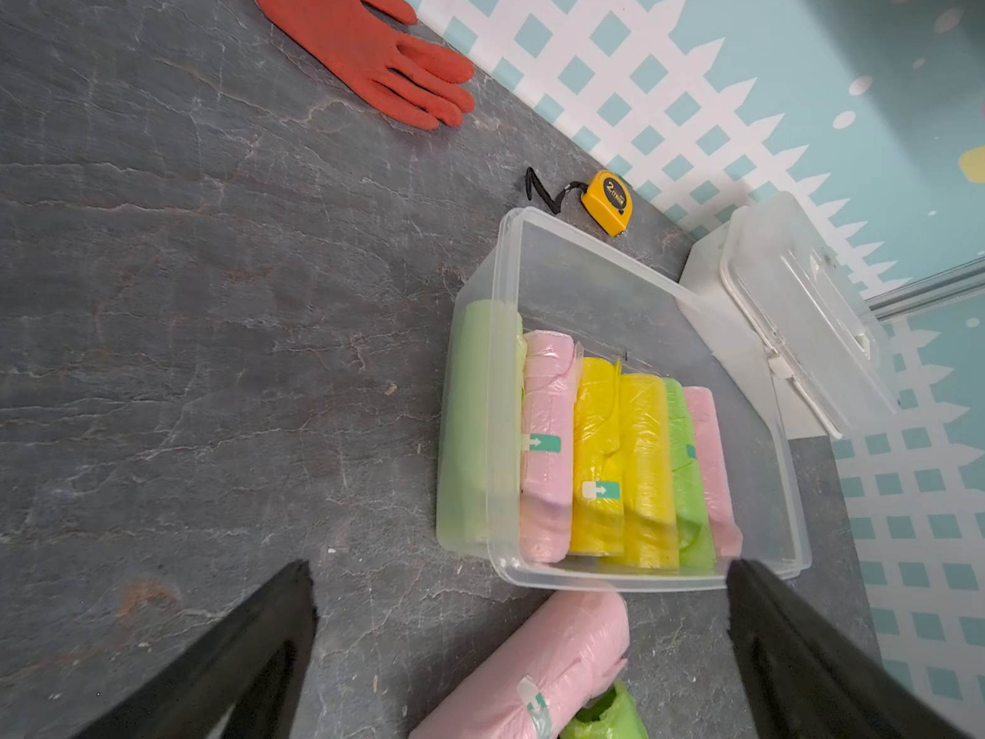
If you stood where the camera is, facing the same way, which way, right or left, would you turn your head to look straight at the light green roll at pixel (696, 544)? Right
Suppose a cable pulls the yellow tape measure and the pink roll at pixel (558, 659) toward the lens at the same speed. Does the pink roll at pixel (558, 659) arrive first? Yes
To push the light green roll at pixel (696, 544) out of the shot without it ever being centred, should the camera turn right or left? Left
For an observer way out past the pink roll at pixel (558, 659) and the yellow tape measure, facing the camera, which would be the background object, the pink roll at pixel (558, 659) or the yellow tape measure? The pink roll
